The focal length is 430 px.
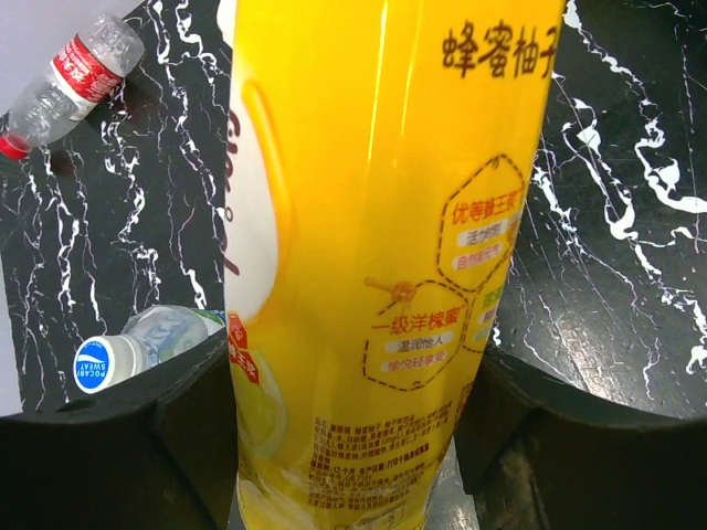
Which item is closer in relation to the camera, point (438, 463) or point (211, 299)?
point (438, 463)

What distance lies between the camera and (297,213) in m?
0.068

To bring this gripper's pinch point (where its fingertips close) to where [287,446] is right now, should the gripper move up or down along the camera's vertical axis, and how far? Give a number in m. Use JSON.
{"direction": "down", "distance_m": 0.018}

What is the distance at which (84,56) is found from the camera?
0.494 meters

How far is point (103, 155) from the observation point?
0.538m

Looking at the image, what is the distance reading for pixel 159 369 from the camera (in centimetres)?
9.6

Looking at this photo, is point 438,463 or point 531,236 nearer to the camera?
point 438,463

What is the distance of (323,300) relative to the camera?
72 mm

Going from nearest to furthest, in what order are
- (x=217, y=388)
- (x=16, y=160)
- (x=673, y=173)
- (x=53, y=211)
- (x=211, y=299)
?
(x=217, y=388), (x=673, y=173), (x=211, y=299), (x=53, y=211), (x=16, y=160)

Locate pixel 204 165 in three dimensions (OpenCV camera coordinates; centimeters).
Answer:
(-16.6, -11.5, 47.5)

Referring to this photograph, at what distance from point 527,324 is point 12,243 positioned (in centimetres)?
65.0

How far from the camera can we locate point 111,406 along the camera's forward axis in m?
0.071

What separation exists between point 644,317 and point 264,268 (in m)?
0.324

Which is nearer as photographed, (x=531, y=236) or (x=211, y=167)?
(x=531, y=236)

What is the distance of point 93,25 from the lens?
0.495 metres

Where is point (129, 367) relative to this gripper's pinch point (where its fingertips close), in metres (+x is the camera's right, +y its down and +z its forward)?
(-0.118, 0.033, 0.077)

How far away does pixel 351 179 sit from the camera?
0.209ft

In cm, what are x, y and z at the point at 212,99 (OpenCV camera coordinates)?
(-16.2, -19.2, 48.6)

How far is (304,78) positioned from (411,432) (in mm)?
68

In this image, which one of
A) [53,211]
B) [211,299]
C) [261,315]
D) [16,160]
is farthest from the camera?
[16,160]

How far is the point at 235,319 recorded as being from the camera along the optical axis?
8.6cm

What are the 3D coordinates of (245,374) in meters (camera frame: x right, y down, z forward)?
(-0.023, 0.022, 0.090)

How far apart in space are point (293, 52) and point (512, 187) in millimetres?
40

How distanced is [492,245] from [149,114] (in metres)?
0.555

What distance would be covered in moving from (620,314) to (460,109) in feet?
1.031

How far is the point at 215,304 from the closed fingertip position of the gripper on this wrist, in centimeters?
32.4

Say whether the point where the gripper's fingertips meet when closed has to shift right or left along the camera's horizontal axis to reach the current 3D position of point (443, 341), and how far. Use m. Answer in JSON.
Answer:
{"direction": "right", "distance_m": 0.018}
